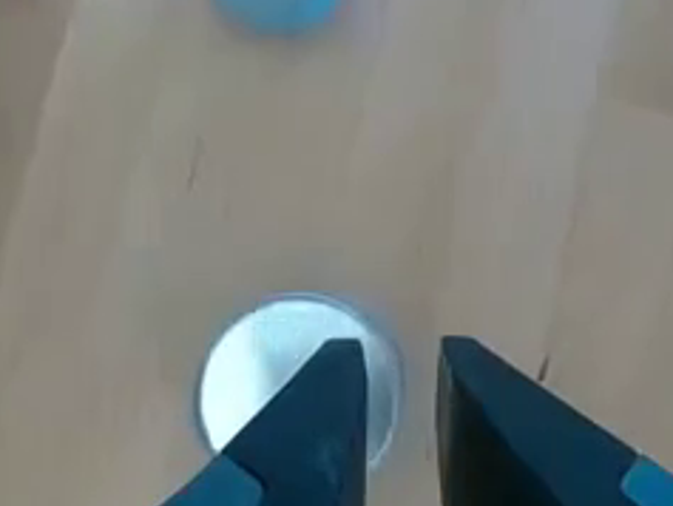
Input: Estimate depth: the spot at pixel (634, 191).
Options: 802mm | 391mm
Output: 391mm
Input: the depth at the spot at pixel (109, 211)?
Options: 241mm | 406mm | 143mm | 85mm
Output: 406mm
Input: Which object has the greater depth, the spot at pixel (293, 424) or the spot at pixel (288, 120)?
Options: the spot at pixel (293, 424) | the spot at pixel (288, 120)
Output: the spot at pixel (288, 120)
Input: Could you tell me how far apart the spot at pixel (293, 424) and the spot at pixel (146, 35) really are?
Options: 673mm | 359mm
Output: 359mm
Input: Estimate the distance that separates the spot at pixel (109, 211) and the spot at pixel (143, 427).
Options: 144mm | 96mm
Output: 96mm
Input: Give me the range from the camera to the spot at pixel (134, 319).
Options: 401mm | 743mm
Output: 401mm
